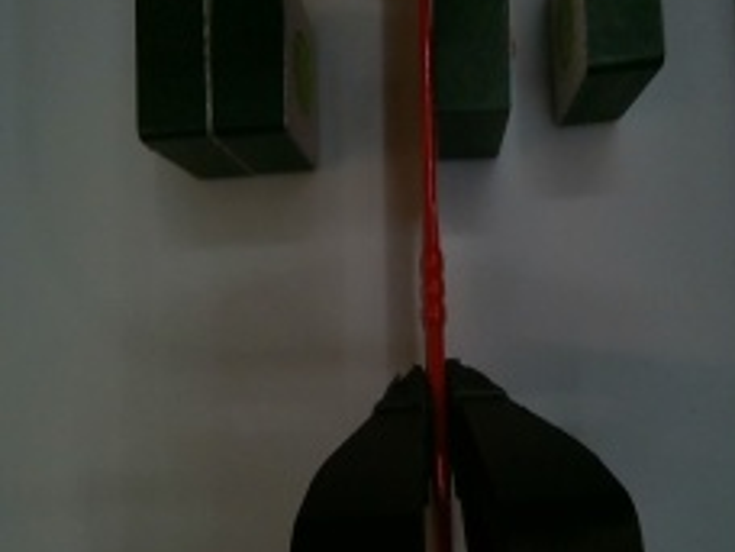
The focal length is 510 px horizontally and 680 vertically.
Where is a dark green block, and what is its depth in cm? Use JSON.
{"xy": [472, 11], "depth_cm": 11.4}
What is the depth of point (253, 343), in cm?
14.6
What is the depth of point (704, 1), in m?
0.142
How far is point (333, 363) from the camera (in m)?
0.144
